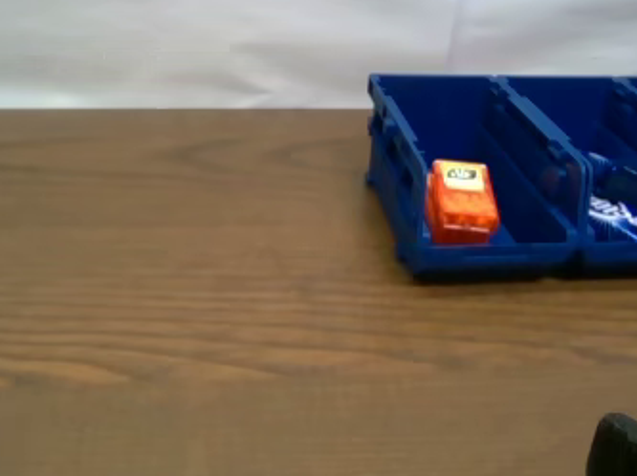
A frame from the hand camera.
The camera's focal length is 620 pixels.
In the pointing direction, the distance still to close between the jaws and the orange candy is 27.9 cm.
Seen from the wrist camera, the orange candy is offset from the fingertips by 9.6 cm to the right.
